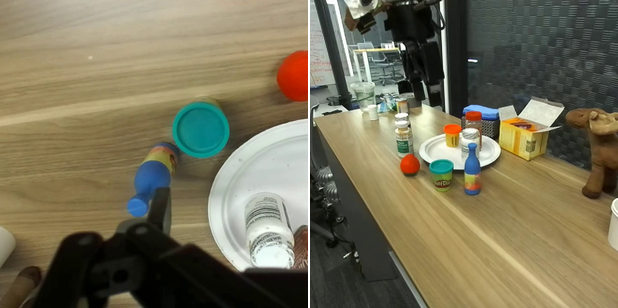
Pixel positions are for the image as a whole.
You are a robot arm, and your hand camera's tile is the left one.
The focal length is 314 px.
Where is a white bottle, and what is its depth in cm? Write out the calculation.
Location: (268, 224)
Edges: (245, 231), (291, 229)
Span in the image = sqrt((291 - 245)**2 + (231 - 229)**2) = 46 px
Actual span ~ 4.4 cm
Depth = focal length * actual span / span in the image = 314 * 4.4 / 46 = 30.0 cm
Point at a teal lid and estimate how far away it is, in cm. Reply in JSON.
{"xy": [201, 130], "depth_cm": 28.0}
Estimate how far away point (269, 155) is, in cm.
32.9
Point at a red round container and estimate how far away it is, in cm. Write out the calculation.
Location: (304, 75)
Edges: (301, 50), (306, 100)
Span in the image = sqrt((306 - 301)**2 + (100 - 50)**2) = 50 px
Actual span ~ 4.2 cm
Depth = focal length * actual span / span in the image = 314 * 4.2 / 50 = 26.4 cm
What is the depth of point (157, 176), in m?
0.28
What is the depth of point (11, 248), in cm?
41.7
